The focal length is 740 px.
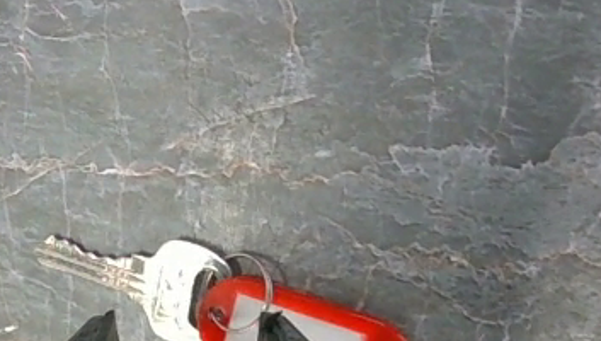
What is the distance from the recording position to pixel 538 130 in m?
0.153

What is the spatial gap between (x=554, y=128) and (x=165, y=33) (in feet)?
0.279

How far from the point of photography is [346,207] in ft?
0.531

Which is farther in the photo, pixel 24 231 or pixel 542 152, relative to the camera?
pixel 24 231

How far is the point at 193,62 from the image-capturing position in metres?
0.169

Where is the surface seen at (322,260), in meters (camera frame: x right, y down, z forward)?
(0.004, 0.020, 0.163)

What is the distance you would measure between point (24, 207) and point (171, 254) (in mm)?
42

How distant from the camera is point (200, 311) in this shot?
167mm

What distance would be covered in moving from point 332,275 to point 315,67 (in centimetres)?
4.5

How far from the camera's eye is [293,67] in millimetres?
164

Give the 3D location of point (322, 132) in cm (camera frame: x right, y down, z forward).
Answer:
(0.4, -0.8, 16.3)

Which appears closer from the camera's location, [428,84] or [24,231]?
[428,84]

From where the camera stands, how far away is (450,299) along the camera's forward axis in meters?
0.157

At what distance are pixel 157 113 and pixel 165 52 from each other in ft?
0.046

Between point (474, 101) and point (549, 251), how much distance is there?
33 mm

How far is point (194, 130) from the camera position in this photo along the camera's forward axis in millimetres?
170

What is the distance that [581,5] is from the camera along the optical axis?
151 millimetres

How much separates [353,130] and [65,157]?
0.232 feet

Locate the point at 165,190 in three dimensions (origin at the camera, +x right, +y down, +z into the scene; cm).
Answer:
(-3.2, 0.5, 17.1)

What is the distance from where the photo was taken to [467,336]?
0.514 feet
